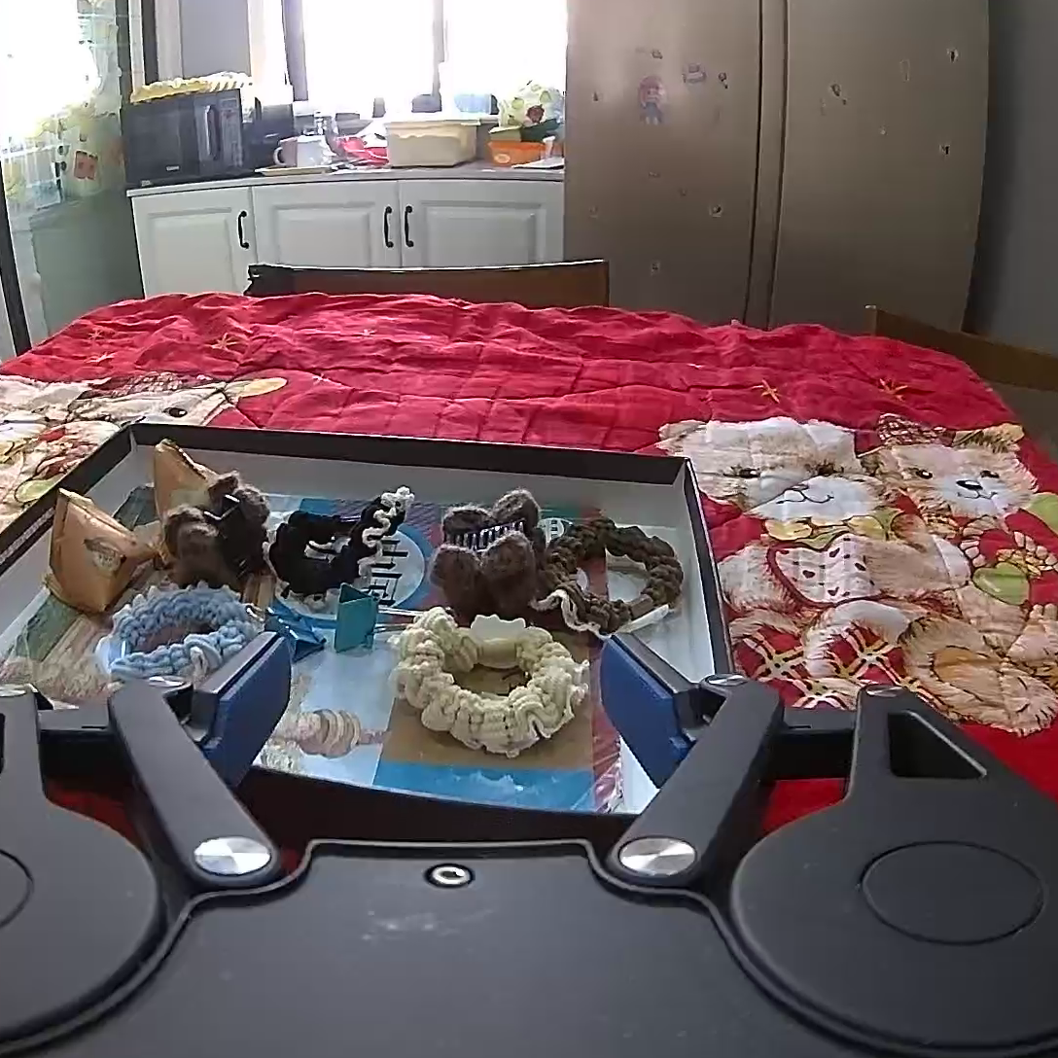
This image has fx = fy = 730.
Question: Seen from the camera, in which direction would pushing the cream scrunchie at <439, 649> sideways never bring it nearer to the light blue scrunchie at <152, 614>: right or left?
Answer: Right

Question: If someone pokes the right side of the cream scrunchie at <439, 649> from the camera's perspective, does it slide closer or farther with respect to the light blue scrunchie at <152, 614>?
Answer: Closer

